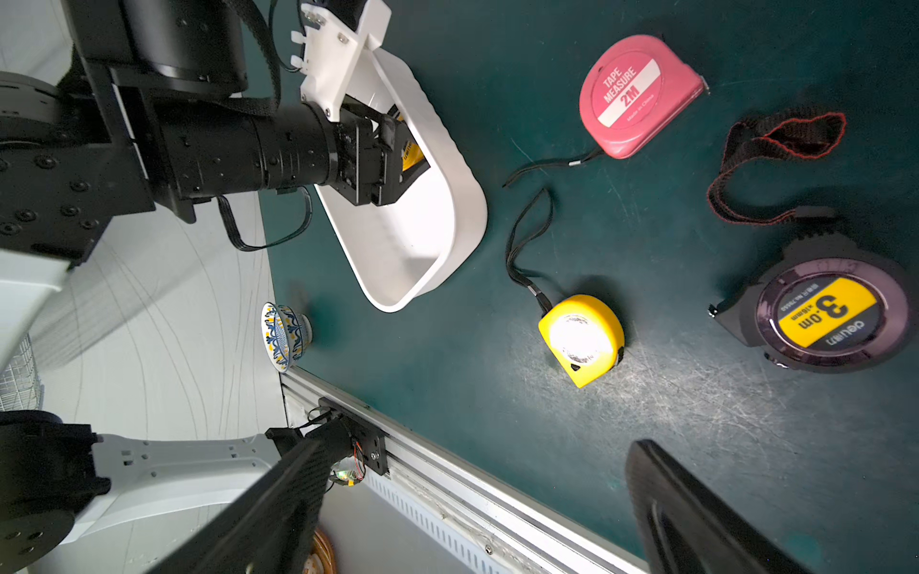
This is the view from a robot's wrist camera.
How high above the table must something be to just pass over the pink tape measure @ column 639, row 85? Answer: It reaches 22 millimetres.
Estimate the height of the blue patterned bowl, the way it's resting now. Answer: Its top is 52 millimetres up.
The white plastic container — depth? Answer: 387 millimetres or so.
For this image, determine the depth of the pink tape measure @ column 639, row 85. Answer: Looks like 200 millimetres.
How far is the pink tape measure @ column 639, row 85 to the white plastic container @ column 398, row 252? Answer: Roughly 277 millimetres.
